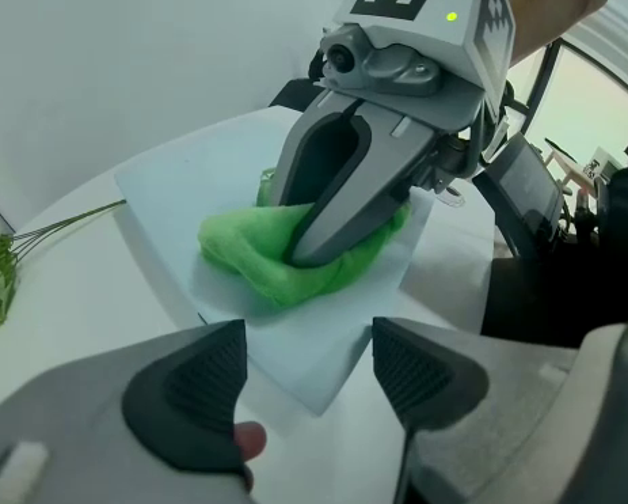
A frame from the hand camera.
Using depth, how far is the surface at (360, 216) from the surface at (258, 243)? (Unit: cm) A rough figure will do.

6 cm

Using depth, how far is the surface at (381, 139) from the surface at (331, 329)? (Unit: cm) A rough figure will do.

11 cm

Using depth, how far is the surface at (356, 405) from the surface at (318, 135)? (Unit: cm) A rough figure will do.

19 cm

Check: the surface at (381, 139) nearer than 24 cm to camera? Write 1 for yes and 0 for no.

1

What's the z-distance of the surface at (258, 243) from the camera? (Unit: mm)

115 mm

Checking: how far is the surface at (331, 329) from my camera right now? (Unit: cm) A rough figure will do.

11 cm

